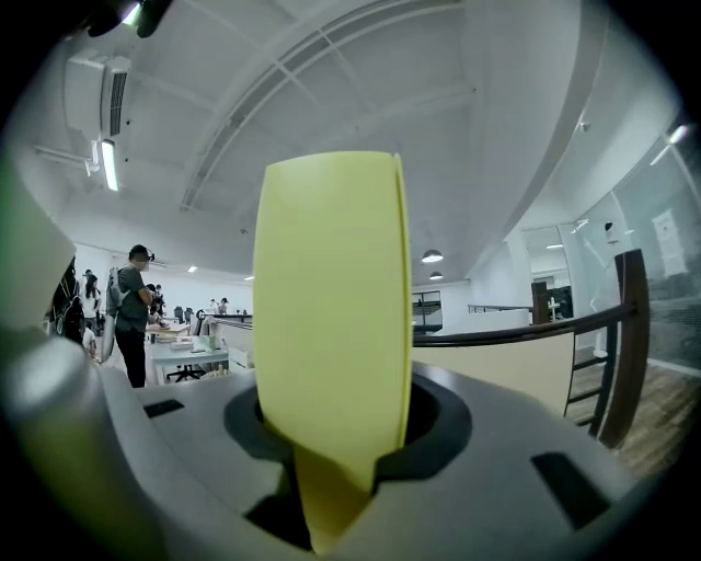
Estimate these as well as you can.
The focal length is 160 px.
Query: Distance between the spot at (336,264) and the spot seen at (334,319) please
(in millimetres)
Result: about 23 millimetres
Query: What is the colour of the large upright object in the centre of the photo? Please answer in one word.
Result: Yellow
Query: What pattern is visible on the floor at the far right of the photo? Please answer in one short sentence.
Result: The floor has a wood-grain pattern.
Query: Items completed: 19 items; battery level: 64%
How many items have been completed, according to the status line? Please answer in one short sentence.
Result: According to the status line, 19 items have been completed.
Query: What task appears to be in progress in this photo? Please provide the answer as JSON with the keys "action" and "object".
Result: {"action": "holding or positioning with a gripper", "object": "upright object in the centre"}
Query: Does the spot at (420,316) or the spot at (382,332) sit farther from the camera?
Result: the spot at (420,316)
